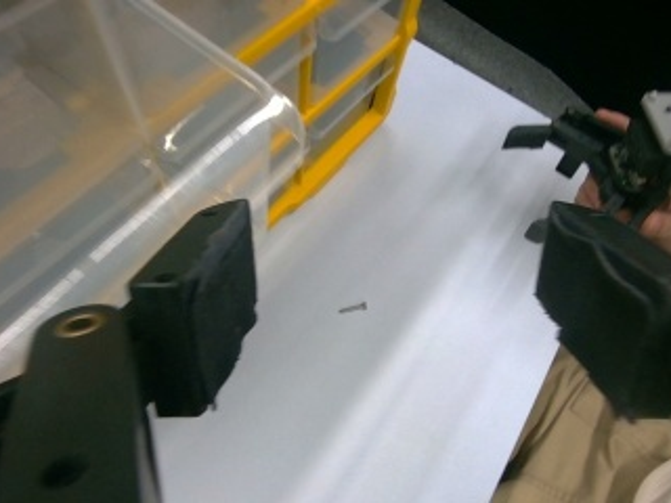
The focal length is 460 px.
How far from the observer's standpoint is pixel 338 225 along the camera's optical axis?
17.22 inches

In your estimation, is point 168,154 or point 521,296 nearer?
point 168,154

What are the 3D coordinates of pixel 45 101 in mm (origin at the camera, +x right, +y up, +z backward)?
(-90, 47, -147)

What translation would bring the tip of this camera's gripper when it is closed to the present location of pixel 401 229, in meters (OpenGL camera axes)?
(0.053, 0.017, -0.336)

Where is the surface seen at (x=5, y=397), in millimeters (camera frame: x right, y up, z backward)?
(-48, -21, -69)

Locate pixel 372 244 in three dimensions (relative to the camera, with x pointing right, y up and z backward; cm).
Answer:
(3.6, 0.7, -43.3)

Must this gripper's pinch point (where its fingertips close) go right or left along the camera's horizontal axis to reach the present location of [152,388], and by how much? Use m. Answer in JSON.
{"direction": "left", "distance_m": 0.044}

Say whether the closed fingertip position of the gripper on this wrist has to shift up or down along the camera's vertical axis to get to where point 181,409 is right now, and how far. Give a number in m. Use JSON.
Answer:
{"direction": "down", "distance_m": 0.033}

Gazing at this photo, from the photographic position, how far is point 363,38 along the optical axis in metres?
0.329

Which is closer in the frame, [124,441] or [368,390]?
[124,441]

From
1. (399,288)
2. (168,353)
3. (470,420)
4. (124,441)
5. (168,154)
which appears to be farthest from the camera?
(399,288)

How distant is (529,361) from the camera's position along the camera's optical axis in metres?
0.399

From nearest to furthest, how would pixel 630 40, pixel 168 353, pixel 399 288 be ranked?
1. pixel 168 353
2. pixel 399 288
3. pixel 630 40

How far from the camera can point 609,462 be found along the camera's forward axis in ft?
1.534

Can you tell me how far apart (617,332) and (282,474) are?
32.0 centimetres

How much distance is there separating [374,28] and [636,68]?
47.03 inches

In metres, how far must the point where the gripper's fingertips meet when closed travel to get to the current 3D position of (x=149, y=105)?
0.123

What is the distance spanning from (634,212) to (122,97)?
0.367 metres

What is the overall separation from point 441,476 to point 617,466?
0.250 meters

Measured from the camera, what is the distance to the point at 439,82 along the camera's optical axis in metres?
0.527

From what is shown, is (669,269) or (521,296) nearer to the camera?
(669,269)

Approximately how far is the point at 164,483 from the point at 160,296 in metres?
0.319

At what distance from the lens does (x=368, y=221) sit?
0.443 metres

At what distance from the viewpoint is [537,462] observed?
1.561 feet

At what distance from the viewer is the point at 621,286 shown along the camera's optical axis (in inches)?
3.02

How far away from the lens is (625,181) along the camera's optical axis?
1.153 ft

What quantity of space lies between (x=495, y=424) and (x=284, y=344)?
0.190 m
